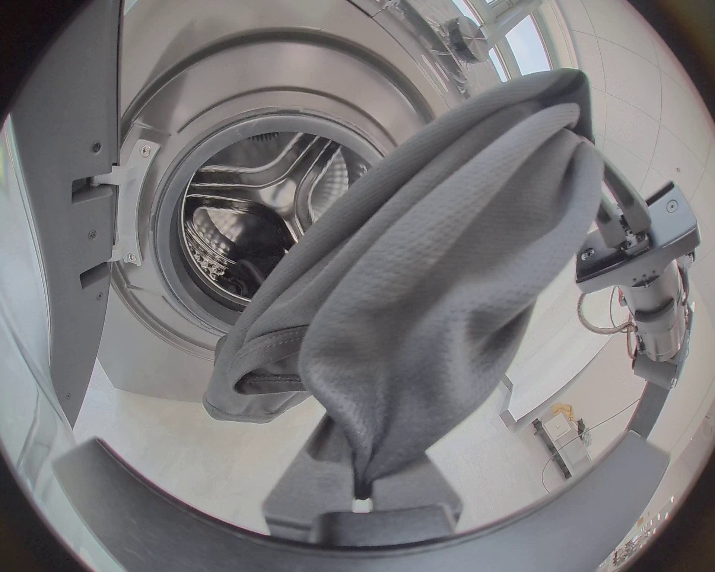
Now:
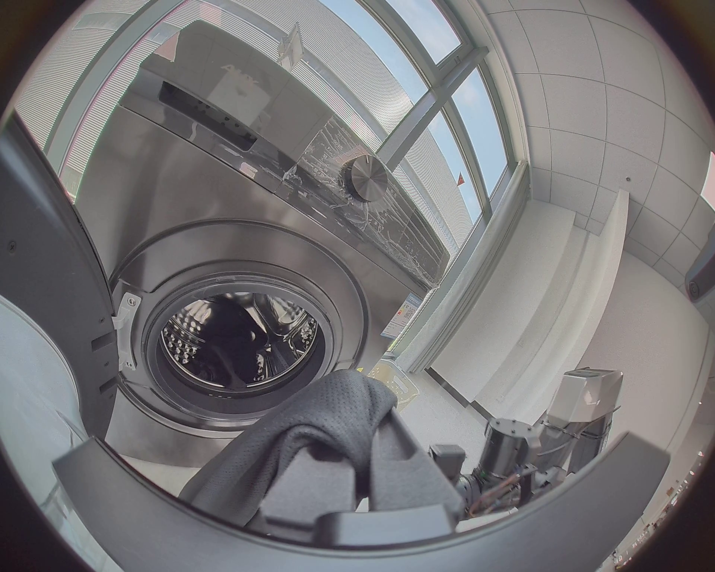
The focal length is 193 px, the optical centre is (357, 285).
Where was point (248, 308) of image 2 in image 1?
[287, 221]
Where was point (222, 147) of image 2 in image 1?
out of view
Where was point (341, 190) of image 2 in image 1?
[446, 39]
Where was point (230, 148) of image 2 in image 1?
out of view
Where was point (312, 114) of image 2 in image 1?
out of view
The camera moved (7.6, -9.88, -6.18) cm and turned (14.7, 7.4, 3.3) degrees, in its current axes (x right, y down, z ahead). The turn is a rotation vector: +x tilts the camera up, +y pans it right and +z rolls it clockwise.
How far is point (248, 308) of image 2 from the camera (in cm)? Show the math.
In image 1: (287, 221)
Lens distortion: too large to triangulate
Depth by eye ≈ 52.8 cm
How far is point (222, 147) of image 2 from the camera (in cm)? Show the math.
In image 1: out of view, so can't triangulate
Depth by eye ≈ 13.8 cm
